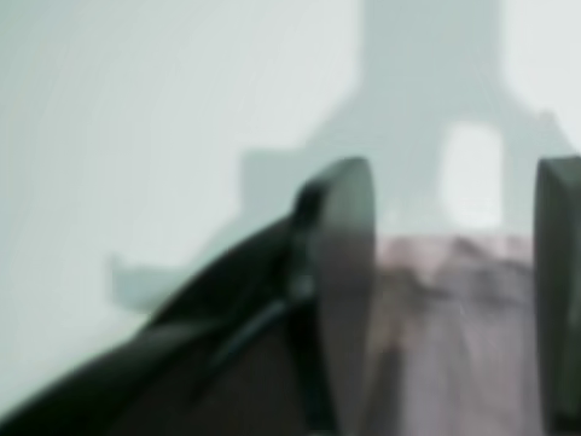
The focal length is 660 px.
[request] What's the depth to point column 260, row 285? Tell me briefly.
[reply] The depth is 9.1cm.
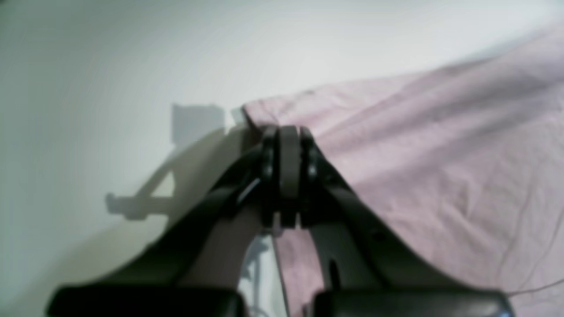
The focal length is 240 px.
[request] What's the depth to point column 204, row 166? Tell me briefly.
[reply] The depth is 20.3cm.
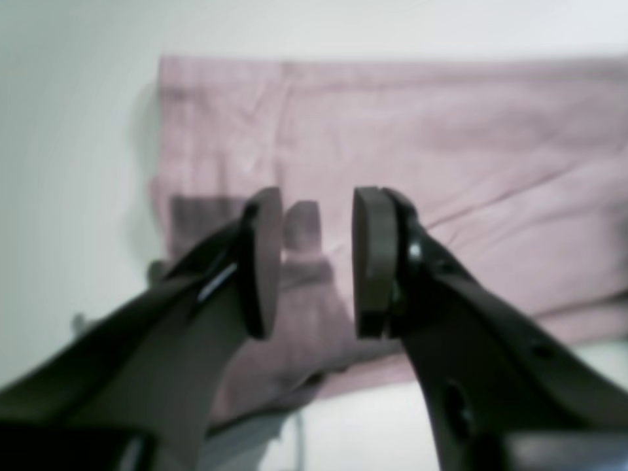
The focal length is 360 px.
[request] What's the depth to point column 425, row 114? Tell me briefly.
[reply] The depth is 21.8cm.
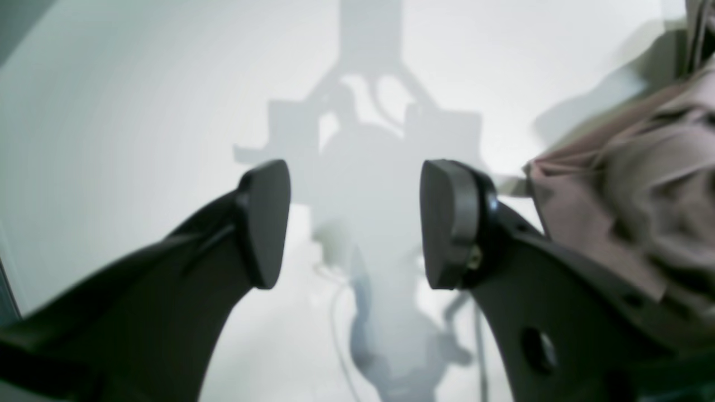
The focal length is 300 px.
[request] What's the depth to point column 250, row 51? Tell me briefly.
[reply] The depth is 20.5cm.
